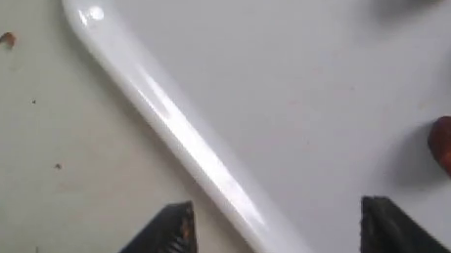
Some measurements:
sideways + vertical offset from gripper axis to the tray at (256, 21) The gripper should go 0.007 meters to the left and 0.033 meters up.
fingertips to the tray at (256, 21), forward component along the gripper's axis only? Close to 0.108 meters.
